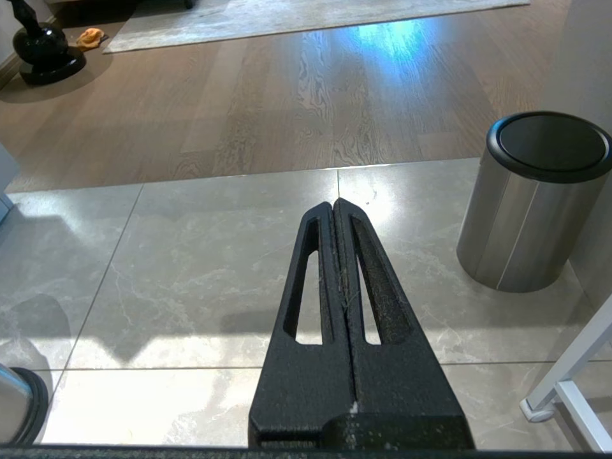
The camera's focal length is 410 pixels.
<question>How wide is the trash bin at x=549, y=155, so I know how far to open the claw in inches?</question>
<answer>About 8.0 inches.</answer>
<question>How far away from the viewer does the trash bin at x=549, y=155 sit in inches?</question>
<answer>Estimated at 27.0 inches.</answer>
<question>How much does the trash bin at x=549, y=155 measure along its longest side in inches?</question>
<answer>Maybe 14.0 inches.</answer>
